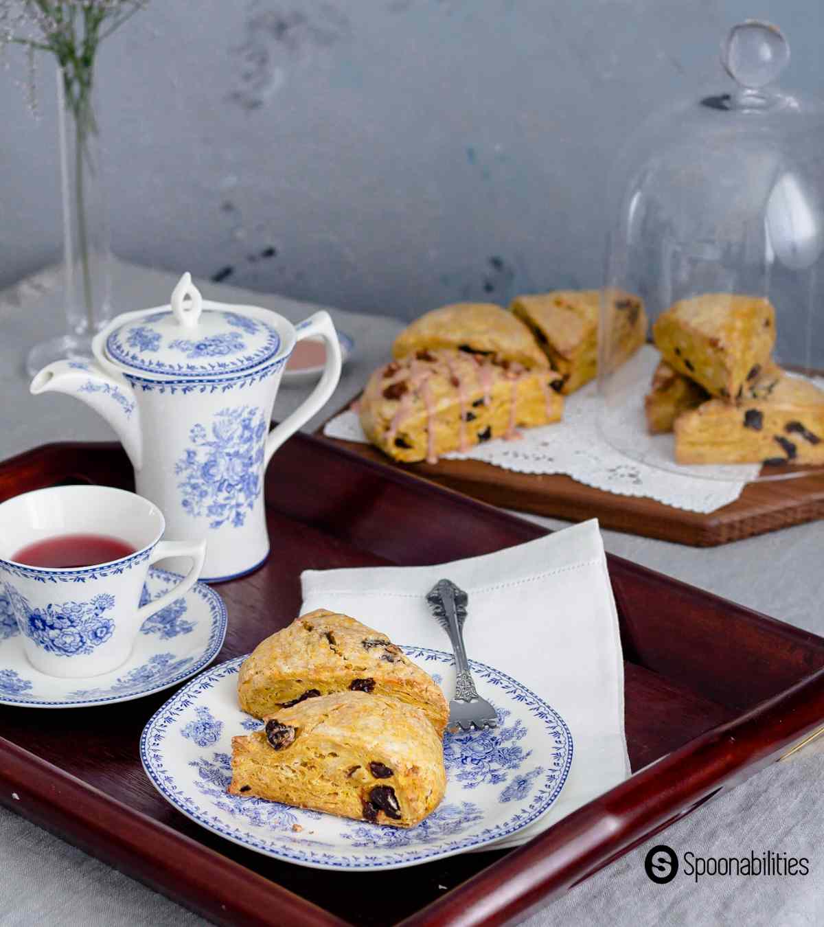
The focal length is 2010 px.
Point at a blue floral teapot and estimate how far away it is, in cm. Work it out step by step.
Position in the image: (200, 413)
Endpoints: (175, 288), (248, 571)
Span in pixels = sqrt((248 - 175)^2 + (571 - 288)^2) = 292 px
True span ≈ 14.0 cm
Distance from the camera = focal length * true span / span in pixels = 2010 * 14.0 / 292 = 96.4 cm
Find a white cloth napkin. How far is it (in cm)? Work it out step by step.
Position in the image: (518, 637)
Endpoints: (307, 570), (621, 706)
Span in pixels = sqrt((621 - 307)^2 + (706 - 570)^2) = 342 px
True span ≈ 15.7 cm
Distance from the camera = focal length * true span / span in pixels = 2010 * 15.7 / 342 = 92.3 cm
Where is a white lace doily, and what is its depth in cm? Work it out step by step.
Position in the image: (598, 456)
Endpoints: (327, 423), (754, 478)
Span in pixels = sqrt((754 - 327)^2 + (478 - 423)^2) = 431 px
True span ≈ 24.7 cm
Distance from the camera = focal length * true span / span in pixels = 2010 * 24.7 / 431 = 115.2 cm
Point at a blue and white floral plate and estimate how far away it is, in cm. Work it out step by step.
Position in the image: (322, 840)
Endpoints: (147, 773), (563, 776)
Span in pixels = sqrt((563 - 147)^2 + (776 - 773)^2) = 416 px
True span ≈ 16.9 cm
Distance from the camera = focal length * true span / span in pixels = 2010 * 16.9 / 416 = 81.7 cm
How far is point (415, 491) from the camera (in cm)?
102.6
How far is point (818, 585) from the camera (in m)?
1.054
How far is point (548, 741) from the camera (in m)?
0.836
